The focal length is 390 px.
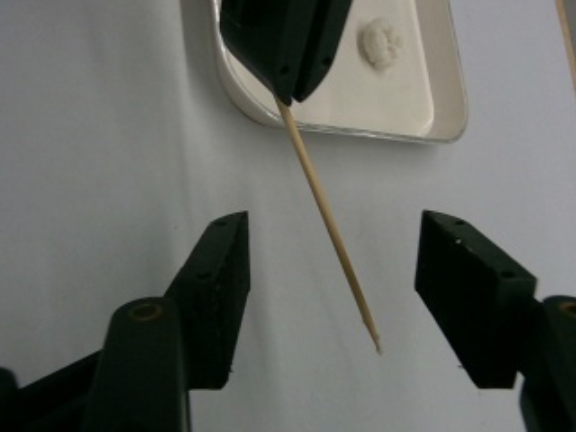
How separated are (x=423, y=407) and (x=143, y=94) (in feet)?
0.596

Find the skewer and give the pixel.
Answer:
(328,220)

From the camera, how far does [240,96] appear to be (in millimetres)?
140

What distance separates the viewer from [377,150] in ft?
0.643

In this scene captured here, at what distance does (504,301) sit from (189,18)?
14.3 cm

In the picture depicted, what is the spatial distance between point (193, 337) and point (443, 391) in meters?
0.175

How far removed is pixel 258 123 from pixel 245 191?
0.030 metres

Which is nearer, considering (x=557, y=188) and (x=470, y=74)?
(x=470, y=74)

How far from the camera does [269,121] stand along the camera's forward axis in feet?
0.487

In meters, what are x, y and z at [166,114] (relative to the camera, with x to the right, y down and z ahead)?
(-0.042, -0.035, 0.137)

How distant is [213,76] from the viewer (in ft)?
0.492

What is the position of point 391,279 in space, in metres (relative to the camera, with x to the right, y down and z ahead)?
(0.049, 0.030, 0.185)

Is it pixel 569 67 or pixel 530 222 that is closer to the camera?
pixel 530 222

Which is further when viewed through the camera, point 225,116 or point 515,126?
point 515,126

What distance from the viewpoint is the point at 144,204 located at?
0.419 feet

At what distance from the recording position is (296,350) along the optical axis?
0.492ft

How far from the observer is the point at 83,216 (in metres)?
0.117

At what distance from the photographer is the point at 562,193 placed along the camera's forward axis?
0.316 metres
